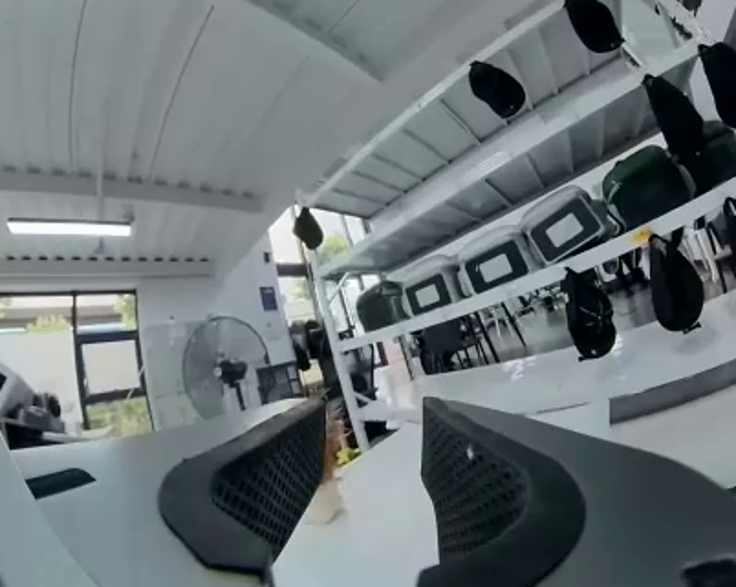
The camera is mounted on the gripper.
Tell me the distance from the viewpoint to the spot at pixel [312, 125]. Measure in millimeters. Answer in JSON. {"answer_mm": 2144}
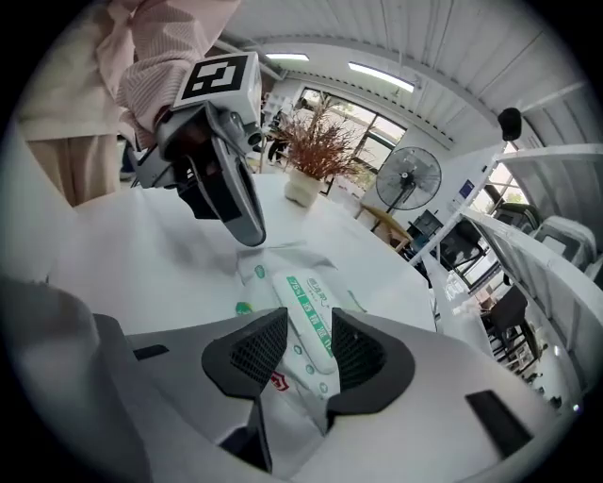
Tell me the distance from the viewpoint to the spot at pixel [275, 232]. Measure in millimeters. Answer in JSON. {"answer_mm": 250}
